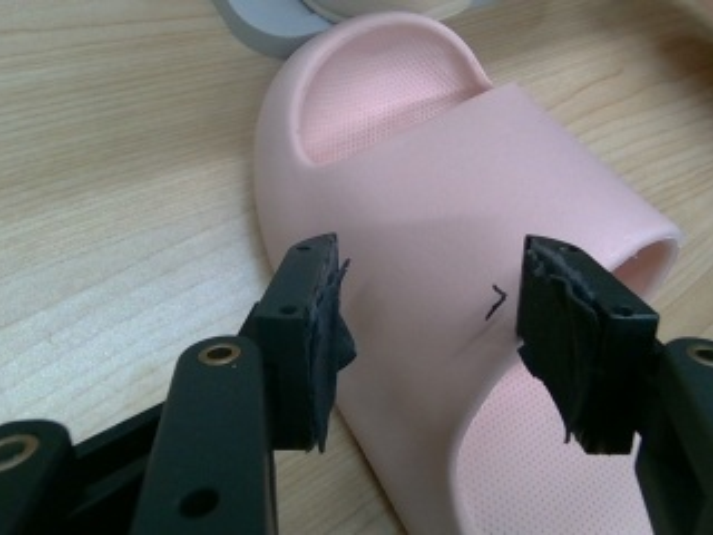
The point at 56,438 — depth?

Roughly 2.4 in from the viewpoint.

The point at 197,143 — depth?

Roughly 7.1 in from the viewpoint.

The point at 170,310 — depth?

Roughly 6.3 in from the viewpoint.

